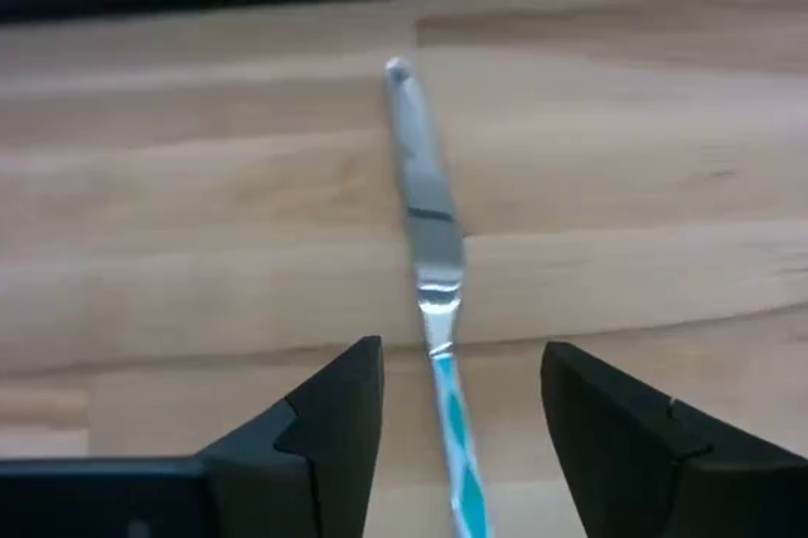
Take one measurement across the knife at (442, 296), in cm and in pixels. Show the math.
True size ≈ 1.6 cm
Edge pixels: (416, 301), (460, 294)
Size in the image = sqrt((460 - 416)^2 + (301 - 294)^2) = 45 px
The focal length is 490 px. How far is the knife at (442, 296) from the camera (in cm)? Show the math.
Depth = focal length * true size / size in the image = 490 * 1.6 / 45 = 17.4 cm
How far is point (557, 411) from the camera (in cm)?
9.5
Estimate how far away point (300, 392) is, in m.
0.077
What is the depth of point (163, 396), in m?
0.175
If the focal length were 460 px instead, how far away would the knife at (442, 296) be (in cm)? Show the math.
Depth = focal length * true size / size in the image = 460 * 1.6 / 45 = 16.4 cm
